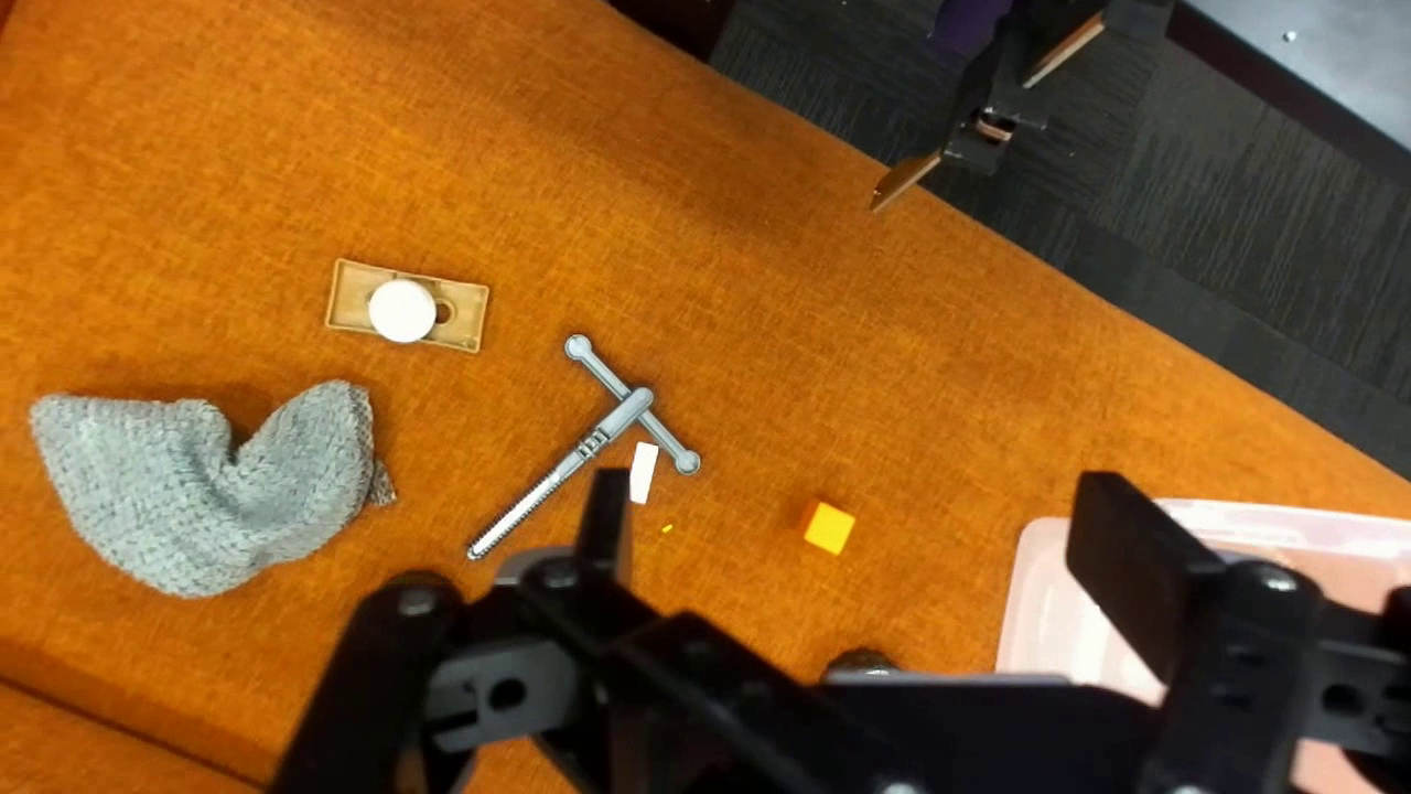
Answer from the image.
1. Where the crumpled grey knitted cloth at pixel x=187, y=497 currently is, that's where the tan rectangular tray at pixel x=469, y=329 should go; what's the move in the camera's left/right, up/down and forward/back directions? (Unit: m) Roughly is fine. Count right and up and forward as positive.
(-0.13, -0.10, -0.08)
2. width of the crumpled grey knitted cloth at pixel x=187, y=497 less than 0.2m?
yes
